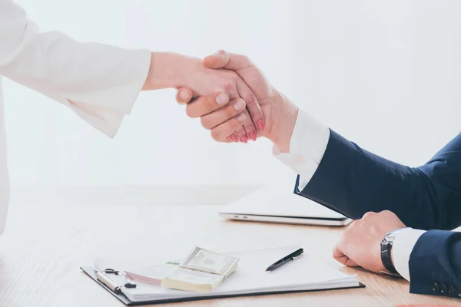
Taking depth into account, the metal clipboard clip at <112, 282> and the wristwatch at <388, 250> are 1.2 feet apart.
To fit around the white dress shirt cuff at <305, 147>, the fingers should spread 0.3 feet.
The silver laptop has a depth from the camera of 5.4 feet.
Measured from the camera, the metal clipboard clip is 3.9 feet away.
